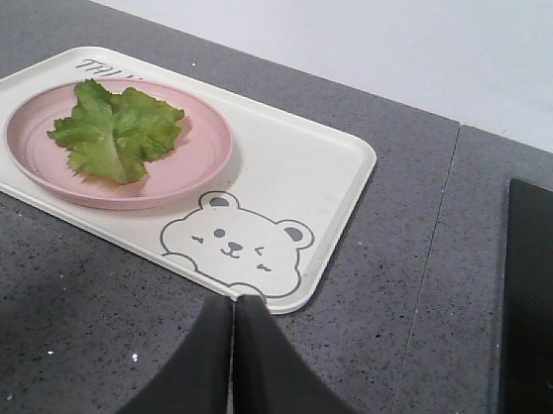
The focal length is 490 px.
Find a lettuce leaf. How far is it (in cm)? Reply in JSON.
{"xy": [113, 133], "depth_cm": 43.0}
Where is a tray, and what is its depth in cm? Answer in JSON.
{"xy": [261, 230], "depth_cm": 40.0}
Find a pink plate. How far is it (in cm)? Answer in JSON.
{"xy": [203, 146], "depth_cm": 46.8}
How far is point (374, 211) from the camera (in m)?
0.449
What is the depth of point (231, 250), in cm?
37.8
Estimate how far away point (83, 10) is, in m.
0.750
